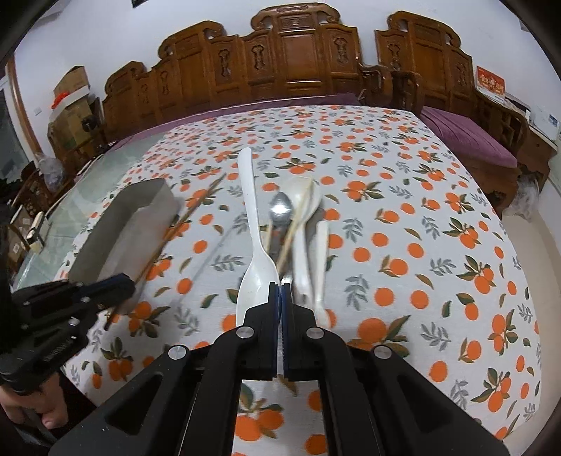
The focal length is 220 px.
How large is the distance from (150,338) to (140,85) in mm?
1816

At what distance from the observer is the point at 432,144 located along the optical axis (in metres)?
0.365

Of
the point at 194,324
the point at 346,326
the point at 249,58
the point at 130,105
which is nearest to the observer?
the point at 346,326

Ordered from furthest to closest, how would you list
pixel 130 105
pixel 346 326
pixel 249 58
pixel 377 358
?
pixel 130 105 > pixel 249 58 > pixel 346 326 > pixel 377 358

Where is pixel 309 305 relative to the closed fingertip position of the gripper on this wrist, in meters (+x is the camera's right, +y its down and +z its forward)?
(0.026, 0.024, 0.055)

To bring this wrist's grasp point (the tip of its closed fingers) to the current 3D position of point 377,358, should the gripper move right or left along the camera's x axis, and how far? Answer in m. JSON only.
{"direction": "right", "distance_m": 0.033}

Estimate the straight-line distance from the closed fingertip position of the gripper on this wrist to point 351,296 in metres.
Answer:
0.095

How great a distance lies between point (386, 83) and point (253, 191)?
2.318ft

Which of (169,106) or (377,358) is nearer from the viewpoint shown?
(377,358)

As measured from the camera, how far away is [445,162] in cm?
31.9

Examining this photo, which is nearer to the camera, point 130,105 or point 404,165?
point 404,165

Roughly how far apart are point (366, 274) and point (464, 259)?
0.450 feet

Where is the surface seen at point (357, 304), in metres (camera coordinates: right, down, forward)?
(0.073, 0.063, 0.187)

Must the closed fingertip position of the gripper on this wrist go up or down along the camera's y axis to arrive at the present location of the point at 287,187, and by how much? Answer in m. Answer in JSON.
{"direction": "up", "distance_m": 0.099}

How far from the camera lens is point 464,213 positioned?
0.233 m

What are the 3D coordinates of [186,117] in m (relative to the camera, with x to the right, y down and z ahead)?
(-0.633, -0.809, 1.209)

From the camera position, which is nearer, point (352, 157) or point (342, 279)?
point (342, 279)

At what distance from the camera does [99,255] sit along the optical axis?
0.258 m

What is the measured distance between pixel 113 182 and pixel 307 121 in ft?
1.899

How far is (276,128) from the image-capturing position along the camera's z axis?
0.480 metres

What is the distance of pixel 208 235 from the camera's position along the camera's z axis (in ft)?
0.896

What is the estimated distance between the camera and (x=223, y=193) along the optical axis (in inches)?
12.92

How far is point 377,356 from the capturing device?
0.061 metres

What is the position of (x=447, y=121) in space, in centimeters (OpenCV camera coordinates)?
(79.5, -54.4, 67.5)

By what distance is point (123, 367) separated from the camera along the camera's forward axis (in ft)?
0.530

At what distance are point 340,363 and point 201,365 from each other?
5.0 centimetres

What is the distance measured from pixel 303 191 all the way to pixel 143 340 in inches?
10.29
